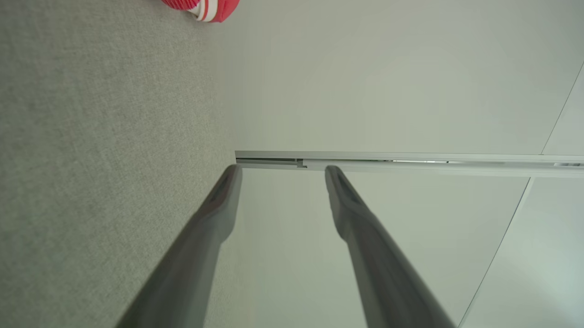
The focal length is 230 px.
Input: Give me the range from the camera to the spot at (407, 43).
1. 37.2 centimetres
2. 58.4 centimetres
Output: 2
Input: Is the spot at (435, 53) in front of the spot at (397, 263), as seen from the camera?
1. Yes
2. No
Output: 2
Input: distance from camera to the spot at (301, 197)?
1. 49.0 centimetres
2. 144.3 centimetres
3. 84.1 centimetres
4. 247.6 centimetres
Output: 3
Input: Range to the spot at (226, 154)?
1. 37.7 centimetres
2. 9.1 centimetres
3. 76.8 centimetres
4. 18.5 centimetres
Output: 1
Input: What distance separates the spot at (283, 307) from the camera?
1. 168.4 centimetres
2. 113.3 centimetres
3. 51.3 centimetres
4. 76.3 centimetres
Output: 2
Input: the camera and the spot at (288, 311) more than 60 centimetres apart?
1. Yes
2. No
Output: 1
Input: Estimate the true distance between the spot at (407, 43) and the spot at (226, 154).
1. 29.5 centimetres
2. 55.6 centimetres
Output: 2
